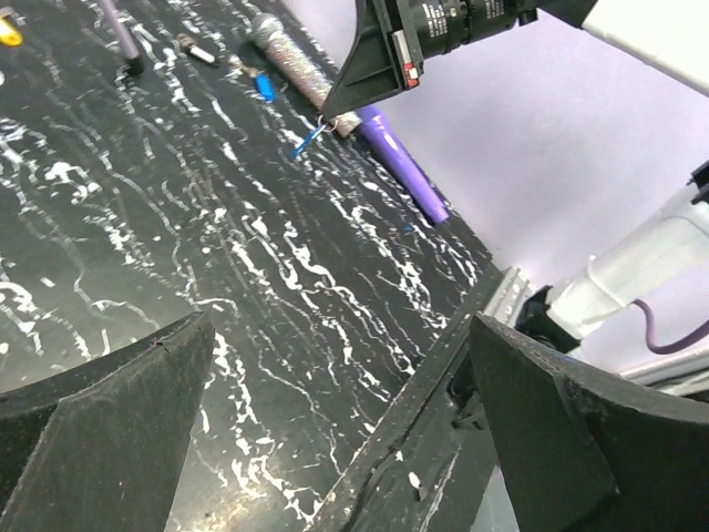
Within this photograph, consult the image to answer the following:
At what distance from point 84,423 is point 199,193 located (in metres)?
0.432

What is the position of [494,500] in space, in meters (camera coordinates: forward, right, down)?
(0.512, 0.177, 0.275)

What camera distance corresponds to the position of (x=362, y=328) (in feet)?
1.717

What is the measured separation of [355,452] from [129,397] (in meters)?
0.378

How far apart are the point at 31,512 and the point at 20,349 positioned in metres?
0.305

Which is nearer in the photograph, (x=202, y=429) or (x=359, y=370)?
(x=202, y=429)

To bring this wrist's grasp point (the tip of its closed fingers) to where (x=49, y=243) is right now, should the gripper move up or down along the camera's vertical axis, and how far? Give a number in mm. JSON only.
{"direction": "up", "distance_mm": 40}

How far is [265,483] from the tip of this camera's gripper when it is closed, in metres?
0.277

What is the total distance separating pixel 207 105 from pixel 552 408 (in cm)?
56.6

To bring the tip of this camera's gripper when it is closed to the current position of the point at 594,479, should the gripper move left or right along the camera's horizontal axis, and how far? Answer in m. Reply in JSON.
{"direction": "right", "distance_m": 0.046}

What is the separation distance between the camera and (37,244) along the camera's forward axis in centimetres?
35.0

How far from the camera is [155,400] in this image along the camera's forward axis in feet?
0.340

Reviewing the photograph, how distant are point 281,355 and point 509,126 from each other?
0.556m

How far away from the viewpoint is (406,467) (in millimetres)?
463

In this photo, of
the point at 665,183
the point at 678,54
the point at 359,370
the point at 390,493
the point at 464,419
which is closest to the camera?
the point at 678,54

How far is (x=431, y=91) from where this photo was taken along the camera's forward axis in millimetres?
774

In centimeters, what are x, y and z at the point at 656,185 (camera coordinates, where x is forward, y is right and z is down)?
(66.2, 47.9, -13.0)

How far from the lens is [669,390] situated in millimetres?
739

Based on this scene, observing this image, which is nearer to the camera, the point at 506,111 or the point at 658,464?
the point at 658,464

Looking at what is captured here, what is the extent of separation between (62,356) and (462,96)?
698 mm

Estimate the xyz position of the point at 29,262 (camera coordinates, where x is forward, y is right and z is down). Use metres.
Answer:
(0.340, -0.251, -0.006)

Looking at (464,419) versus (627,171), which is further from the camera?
(627,171)

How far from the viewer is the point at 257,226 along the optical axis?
50.3 cm

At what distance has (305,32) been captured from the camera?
0.822 metres

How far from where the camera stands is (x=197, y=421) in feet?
1.169

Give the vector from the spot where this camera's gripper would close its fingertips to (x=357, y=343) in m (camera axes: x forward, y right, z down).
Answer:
(0.357, 0.015, 0.067)

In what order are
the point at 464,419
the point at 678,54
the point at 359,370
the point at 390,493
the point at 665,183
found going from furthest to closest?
the point at 665,183 > the point at 464,419 > the point at 359,370 > the point at 390,493 > the point at 678,54
